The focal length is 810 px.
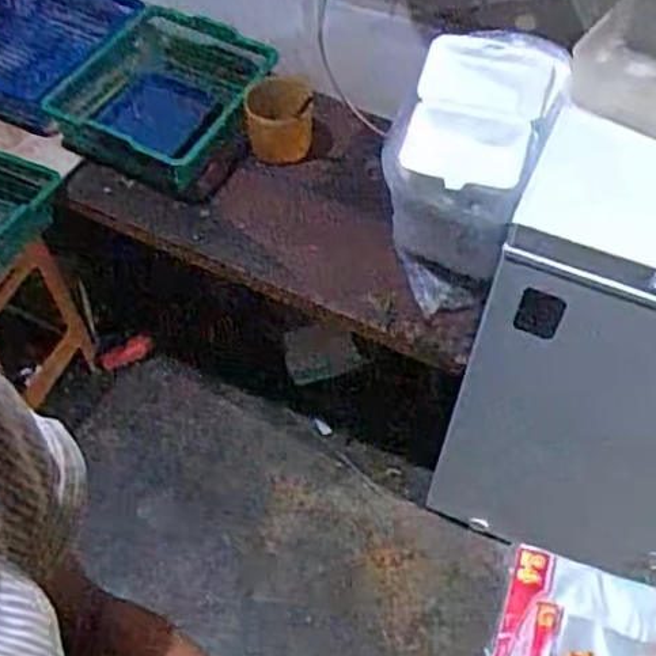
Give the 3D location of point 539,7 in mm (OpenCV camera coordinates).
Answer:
(361, -547, 1390)

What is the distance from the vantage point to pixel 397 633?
1583mm

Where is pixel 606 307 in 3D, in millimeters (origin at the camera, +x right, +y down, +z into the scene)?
(385, -28, 1126)

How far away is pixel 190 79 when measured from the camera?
1704mm

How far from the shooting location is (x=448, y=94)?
127.8 centimetres

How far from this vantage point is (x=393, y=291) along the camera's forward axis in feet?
4.821

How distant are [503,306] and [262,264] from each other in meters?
0.515

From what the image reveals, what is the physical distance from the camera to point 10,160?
152.4 cm

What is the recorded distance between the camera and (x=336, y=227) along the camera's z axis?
5.136 feet

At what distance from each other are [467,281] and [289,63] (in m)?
0.716

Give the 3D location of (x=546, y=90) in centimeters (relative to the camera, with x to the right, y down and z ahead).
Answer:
(33.9, -36.8, 126.2)

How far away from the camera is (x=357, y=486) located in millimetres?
1760

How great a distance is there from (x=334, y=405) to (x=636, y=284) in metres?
0.911

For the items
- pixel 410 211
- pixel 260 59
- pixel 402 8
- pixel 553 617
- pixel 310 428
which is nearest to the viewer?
pixel 553 617

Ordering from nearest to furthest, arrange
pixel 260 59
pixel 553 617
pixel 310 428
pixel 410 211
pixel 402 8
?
pixel 553 617 < pixel 410 211 < pixel 402 8 < pixel 260 59 < pixel 310 428

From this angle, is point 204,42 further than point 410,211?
Yes

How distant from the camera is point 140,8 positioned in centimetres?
170.1

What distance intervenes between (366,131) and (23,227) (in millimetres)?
671

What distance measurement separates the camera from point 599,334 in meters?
1.172

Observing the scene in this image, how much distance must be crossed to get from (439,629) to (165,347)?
856 millimetres

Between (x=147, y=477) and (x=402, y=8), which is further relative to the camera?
(x=147, y=477)

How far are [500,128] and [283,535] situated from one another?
944 millimetres
